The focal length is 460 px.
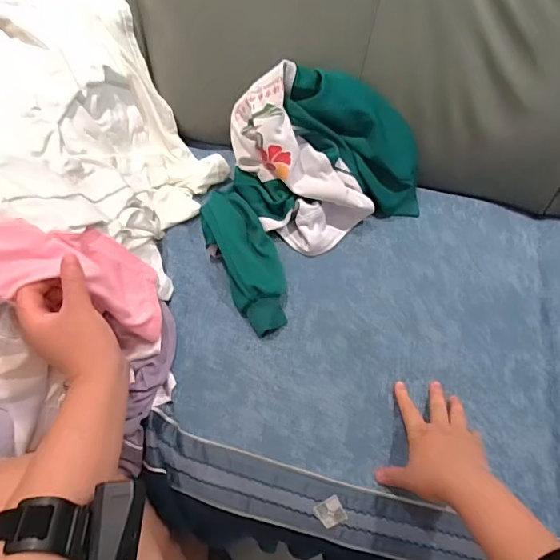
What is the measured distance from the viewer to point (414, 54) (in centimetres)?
67.2

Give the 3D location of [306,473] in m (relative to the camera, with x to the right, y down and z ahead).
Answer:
(0.032, 0.240, 0.574)

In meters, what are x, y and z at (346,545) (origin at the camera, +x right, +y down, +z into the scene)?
(0.080, 0.322, 0.562)

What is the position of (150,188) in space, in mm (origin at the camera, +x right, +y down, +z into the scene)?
(-207, -147, 743)

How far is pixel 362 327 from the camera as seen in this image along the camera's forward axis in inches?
25.51

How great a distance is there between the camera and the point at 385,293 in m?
0.671

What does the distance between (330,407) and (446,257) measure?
0.304 metres

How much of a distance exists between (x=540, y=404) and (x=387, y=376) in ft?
0.727

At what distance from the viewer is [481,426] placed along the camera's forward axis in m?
0.613

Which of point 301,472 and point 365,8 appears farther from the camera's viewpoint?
point 365,8

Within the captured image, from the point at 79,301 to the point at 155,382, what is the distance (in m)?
0.176

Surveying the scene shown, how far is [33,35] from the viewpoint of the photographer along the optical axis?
2.024 feet

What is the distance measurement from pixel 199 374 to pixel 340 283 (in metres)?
0.238

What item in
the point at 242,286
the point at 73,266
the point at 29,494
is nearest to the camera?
the point at 29,494

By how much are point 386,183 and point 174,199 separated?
1.100 feet

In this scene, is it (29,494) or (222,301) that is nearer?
(29,494)

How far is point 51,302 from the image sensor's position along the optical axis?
1.584ft

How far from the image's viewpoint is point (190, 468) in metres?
0.573

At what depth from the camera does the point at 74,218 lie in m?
0.547

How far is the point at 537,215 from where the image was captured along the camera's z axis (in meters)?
0.801

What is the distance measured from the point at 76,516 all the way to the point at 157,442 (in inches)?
9.28

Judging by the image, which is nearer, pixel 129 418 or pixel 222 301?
pixel 129 418

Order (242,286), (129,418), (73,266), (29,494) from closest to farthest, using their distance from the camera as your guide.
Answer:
1. (29,494)
2. (73,266)
3. (129,418)
4. (242,286)
